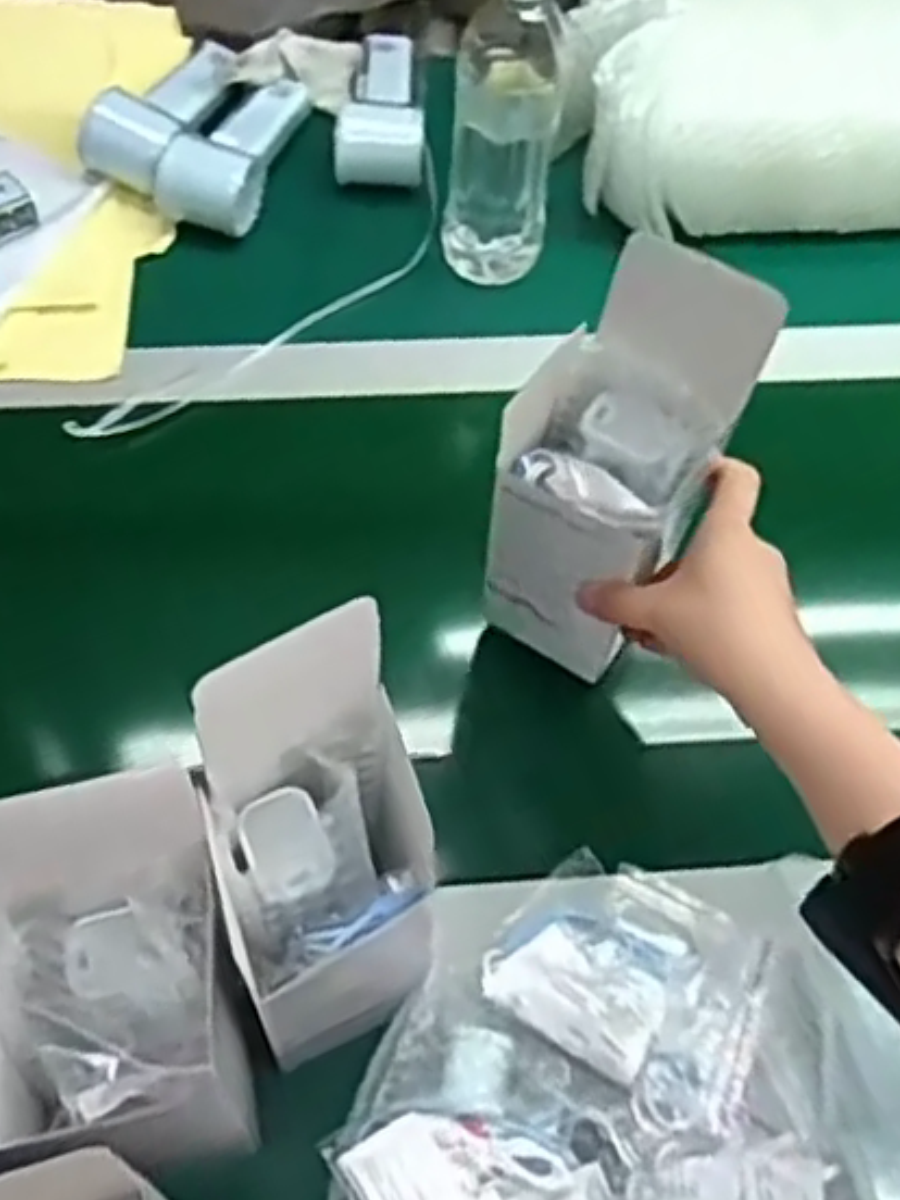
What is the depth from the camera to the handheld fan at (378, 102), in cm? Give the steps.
Edge pixels: (377, 34), (376, 186)
Actual span across the line of sight ≈ 10.9 cm
Span in the image = √((377 − 376)² + (186 − 34)²) = 152 px
Focal length ≈ 1230 px
Distance from the camera = focal length × actual span ÷ span in the image = 1230 × 10.9 ÷ 152 = 88.2 cm
